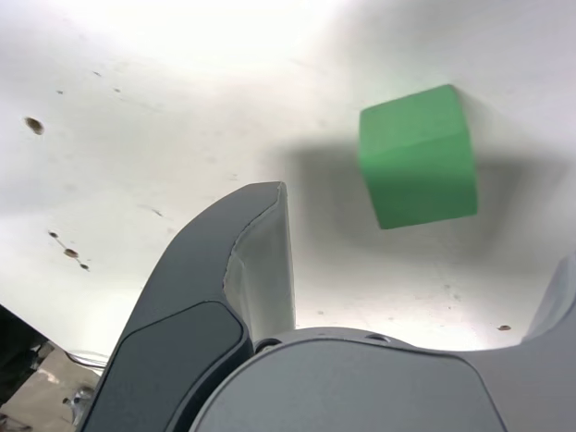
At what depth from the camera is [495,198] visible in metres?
0.185

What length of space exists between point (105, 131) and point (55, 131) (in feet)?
0.109

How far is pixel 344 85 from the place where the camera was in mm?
160

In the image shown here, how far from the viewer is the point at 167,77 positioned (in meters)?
0.170

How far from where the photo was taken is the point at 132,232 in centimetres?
25.2

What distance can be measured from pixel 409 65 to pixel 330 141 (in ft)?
0.161

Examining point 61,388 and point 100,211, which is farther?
point 61,388

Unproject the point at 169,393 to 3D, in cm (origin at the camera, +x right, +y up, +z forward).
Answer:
(-2.0, -3.0, 5.9)

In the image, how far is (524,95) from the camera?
0.493 feet

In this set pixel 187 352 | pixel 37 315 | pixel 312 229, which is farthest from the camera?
pixel 37 315

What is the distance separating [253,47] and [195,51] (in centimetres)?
2.7

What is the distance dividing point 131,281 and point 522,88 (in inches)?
11.41

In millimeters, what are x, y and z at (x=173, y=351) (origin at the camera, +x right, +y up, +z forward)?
(-21, -25, 66)

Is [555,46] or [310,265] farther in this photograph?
[310,265]

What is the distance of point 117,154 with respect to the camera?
20.8cm

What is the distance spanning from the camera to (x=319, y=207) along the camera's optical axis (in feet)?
0.686

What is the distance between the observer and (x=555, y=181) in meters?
0.174

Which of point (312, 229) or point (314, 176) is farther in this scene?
point (312, 229)

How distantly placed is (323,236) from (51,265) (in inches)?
9.33

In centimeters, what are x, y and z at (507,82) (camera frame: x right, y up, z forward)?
(9.0, 5.5, 14.8)

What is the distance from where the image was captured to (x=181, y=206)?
0.745ft

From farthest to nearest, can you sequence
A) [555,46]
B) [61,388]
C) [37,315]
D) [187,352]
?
[61,388] > [37,315] > [555,46] > [187,352]

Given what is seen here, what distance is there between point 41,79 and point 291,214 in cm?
15.0
